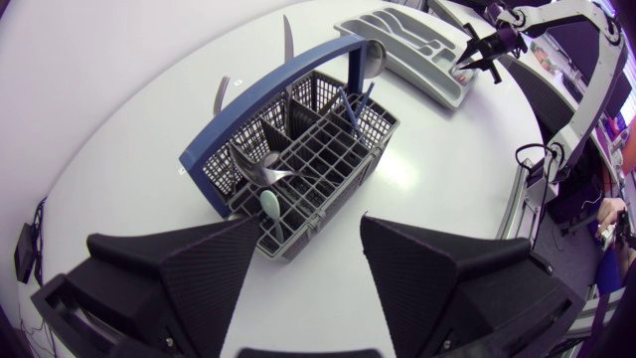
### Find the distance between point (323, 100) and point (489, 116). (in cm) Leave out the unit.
43.4

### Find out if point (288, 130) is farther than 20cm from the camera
Yes

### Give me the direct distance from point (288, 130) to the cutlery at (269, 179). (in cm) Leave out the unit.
11.7

